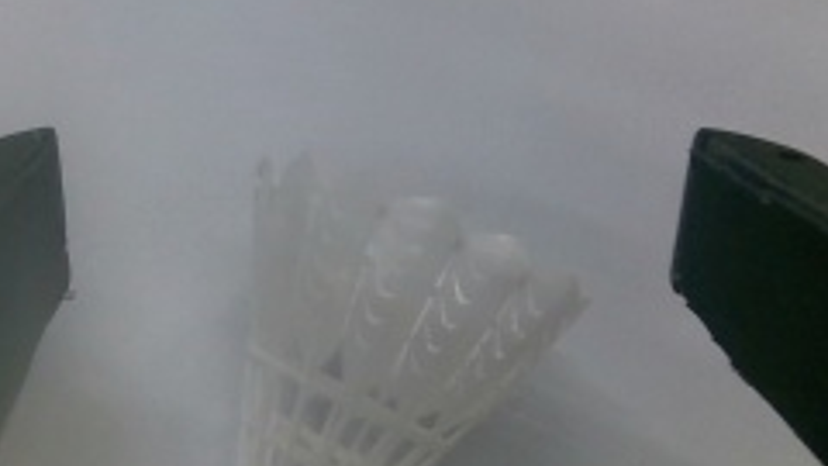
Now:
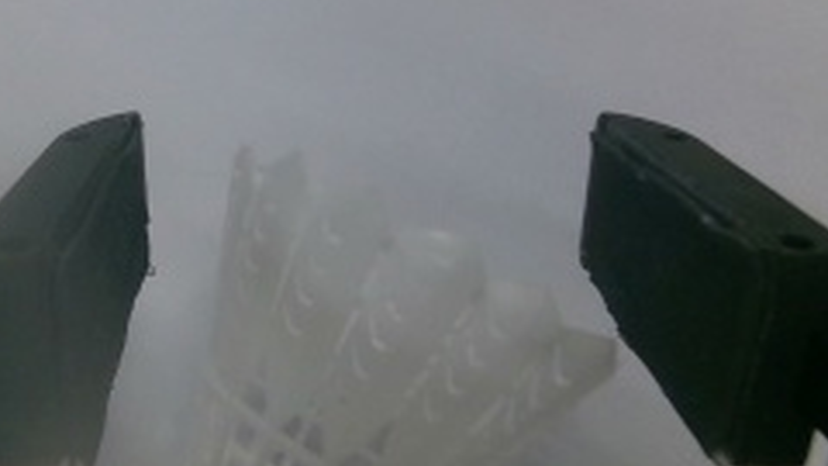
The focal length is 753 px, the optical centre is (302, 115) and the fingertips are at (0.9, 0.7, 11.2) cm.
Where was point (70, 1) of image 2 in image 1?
[101, 62]
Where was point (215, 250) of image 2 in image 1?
[246, 255]
